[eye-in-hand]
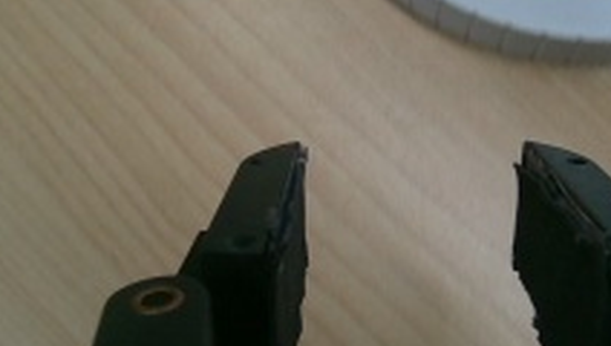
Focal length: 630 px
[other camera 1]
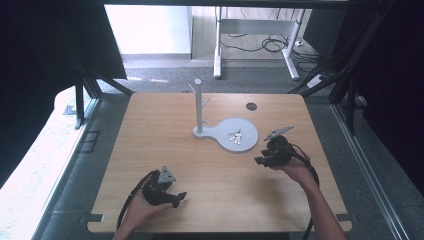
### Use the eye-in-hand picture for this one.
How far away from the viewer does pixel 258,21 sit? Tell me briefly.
19.8 cm or so.

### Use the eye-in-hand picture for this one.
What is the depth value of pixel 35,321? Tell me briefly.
Approximately 18.2 cm.

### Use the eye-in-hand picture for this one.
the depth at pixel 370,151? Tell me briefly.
Around 18.1 cm.

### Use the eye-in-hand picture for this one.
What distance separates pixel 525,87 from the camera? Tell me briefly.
Maybe 18.0 cm.

